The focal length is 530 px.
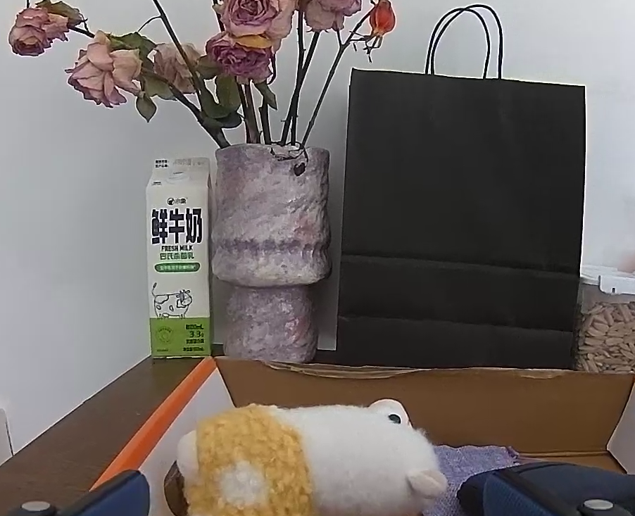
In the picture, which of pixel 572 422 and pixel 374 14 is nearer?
pixel 572 422

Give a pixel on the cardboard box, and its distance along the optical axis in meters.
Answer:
(624, 437), 0.333 meters

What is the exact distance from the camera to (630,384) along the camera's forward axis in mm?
345

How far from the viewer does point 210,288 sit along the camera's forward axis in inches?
23.47

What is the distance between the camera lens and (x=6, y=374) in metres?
0.754

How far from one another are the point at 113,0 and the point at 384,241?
0.529 m

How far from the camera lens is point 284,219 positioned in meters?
0.541

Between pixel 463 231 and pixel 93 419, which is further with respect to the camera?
pixel 463 231

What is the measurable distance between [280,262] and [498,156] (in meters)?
0.252

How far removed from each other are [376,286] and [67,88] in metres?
0.533

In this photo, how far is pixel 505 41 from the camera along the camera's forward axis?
60.0 centimetres

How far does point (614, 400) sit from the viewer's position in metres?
0.348

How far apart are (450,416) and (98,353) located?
0.557 meters

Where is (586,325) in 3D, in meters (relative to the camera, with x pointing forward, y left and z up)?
(0.517, -0.293, -0.064)

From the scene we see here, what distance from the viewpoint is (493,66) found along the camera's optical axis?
1.980 ft

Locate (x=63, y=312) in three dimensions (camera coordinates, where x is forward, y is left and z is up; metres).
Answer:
(0.724, 0.382, -0.071)

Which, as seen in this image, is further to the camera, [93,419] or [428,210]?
[428,210]

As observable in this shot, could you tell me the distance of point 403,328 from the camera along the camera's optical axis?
0.540 metres

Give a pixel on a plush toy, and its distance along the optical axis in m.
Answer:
[300,479], 0.205 m
